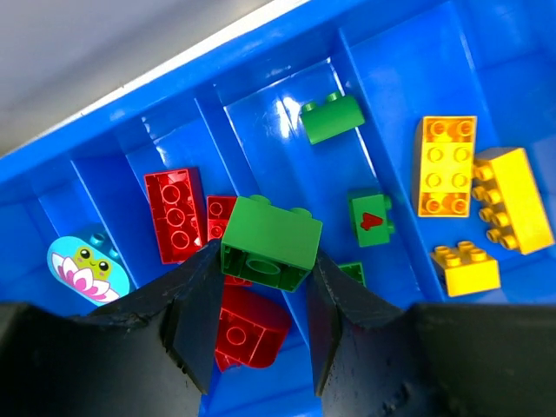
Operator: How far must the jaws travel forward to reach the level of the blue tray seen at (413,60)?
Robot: 134 millimetres
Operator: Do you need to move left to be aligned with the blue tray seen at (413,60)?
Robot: No
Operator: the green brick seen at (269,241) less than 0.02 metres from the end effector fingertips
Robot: No
